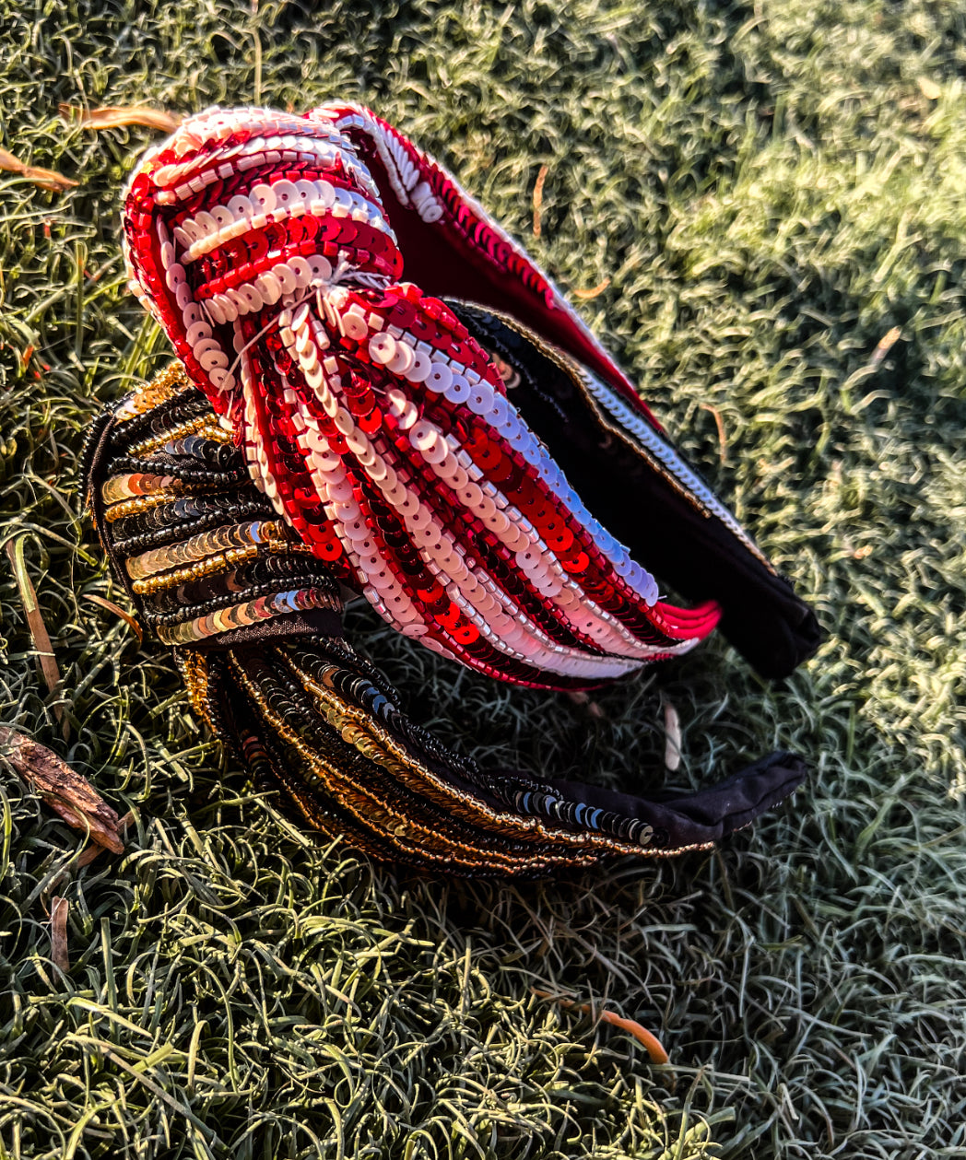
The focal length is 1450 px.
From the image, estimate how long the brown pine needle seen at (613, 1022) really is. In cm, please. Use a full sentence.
The physical length of the brown pine needle seen at (613, 1022) comes to roughly 3.3 cm.

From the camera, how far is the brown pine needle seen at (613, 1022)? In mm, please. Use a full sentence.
From where the picture was taken, the brown pine needle seen at (613, 1022) is about 317 mm away.

